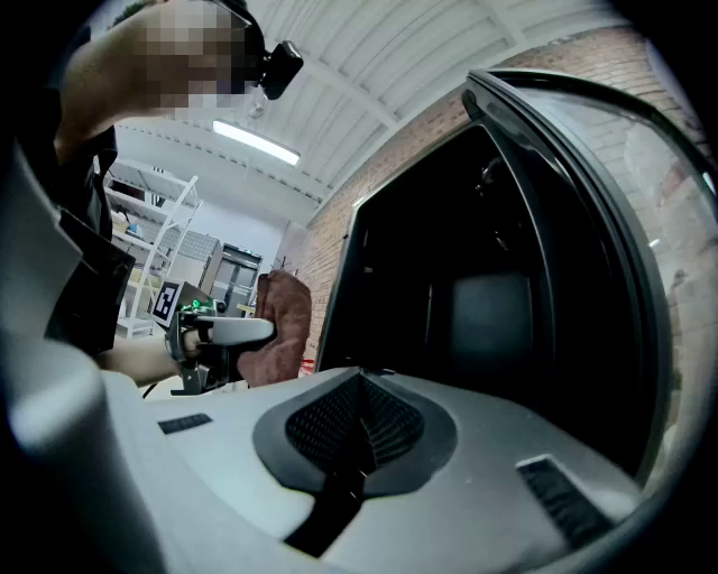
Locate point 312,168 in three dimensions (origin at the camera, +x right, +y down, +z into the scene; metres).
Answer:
(-0.705, -1.725, 2.196)

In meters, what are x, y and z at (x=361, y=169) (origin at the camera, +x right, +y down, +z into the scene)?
(0.023, -1.209, 1.593)

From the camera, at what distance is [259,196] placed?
239.7 cm

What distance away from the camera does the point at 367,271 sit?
388 millimetres

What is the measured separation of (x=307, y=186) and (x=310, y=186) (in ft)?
0.118

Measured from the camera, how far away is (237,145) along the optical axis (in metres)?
1.724

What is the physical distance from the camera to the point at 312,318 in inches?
54.80

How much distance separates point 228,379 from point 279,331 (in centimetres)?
12.2

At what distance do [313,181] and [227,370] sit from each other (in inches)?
114.95

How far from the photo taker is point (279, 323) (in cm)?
17.4

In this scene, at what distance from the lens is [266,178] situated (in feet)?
7.723

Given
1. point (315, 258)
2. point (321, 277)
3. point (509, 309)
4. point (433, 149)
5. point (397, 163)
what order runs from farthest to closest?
point (315, 258)
point (321, 277)
point (397, 163)
point (509, 309)
point (433, 149)

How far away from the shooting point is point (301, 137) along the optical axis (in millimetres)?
1701

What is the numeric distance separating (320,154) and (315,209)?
102.8 cm

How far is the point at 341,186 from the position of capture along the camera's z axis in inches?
78.52

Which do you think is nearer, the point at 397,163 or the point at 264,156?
the point at 397,163

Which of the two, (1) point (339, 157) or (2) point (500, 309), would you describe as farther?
(1) point (339, 157)

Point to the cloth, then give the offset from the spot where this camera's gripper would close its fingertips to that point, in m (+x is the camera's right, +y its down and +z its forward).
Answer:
[283,326], offset (-0.077, -0.006, 0.067)
